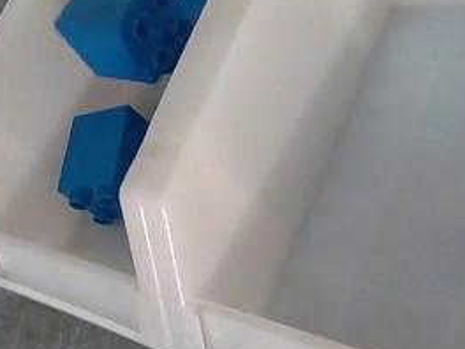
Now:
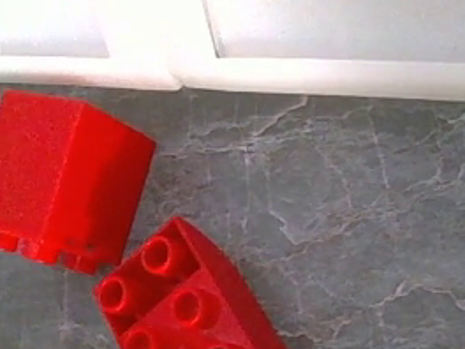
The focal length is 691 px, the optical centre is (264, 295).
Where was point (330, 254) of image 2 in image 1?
out of view
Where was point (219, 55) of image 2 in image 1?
out of view
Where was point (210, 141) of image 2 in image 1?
out of view
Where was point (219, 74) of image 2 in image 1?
out of view
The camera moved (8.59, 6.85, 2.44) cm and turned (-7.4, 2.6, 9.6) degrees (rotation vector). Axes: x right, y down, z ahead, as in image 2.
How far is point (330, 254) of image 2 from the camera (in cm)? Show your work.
Same point in image 1: out of view, so can't triangulate
Depth ≈ 17.2 cm
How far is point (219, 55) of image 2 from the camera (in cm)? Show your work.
Same point in image 1: out of view, so can't triangulate
Depth ≈ 15.3 cm
